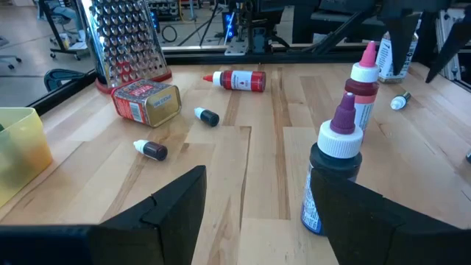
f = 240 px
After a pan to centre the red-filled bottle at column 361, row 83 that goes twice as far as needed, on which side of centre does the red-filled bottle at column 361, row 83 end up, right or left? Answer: Left
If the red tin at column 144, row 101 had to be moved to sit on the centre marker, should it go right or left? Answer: Right
